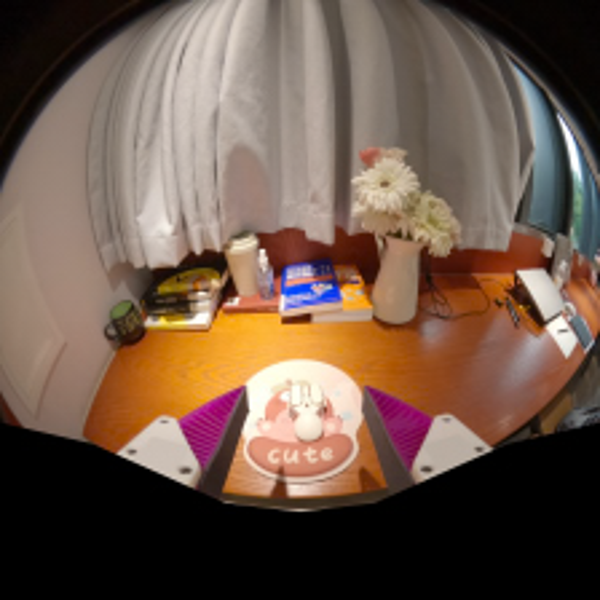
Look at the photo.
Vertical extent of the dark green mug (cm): 9.8
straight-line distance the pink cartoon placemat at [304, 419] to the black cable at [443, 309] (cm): 48.9
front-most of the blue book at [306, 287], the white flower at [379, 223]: white flower
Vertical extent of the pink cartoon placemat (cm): 4.0
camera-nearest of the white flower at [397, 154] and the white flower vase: white flower
